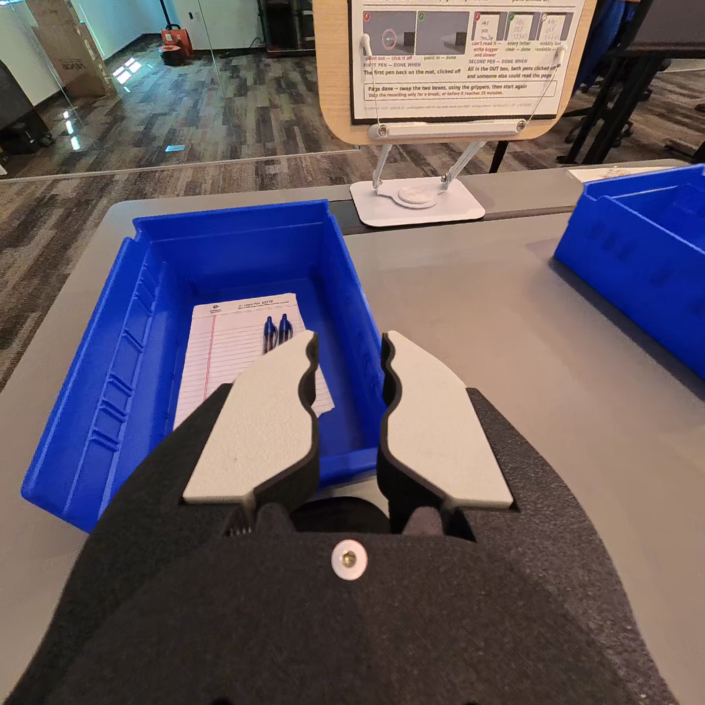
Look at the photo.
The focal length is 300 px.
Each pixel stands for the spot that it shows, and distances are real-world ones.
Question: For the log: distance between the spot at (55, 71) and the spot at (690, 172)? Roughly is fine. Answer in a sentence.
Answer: The actual distance between the spot at (55, 71) and the spot at (690, 172) is close to 577 cm.

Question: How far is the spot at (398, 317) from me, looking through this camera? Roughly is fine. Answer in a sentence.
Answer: Seen from the camera, the spot at (398, 317) lies at a depth of 37 cm.

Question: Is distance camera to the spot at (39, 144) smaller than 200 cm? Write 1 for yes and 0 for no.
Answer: 0

